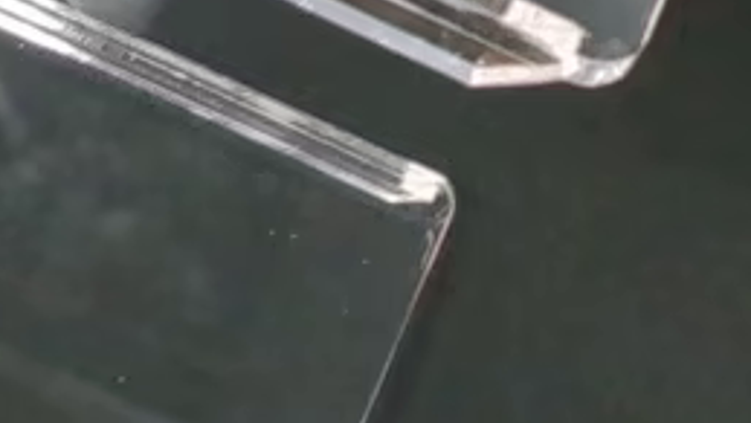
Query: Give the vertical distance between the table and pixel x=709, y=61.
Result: 0mm
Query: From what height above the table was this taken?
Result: 313mm
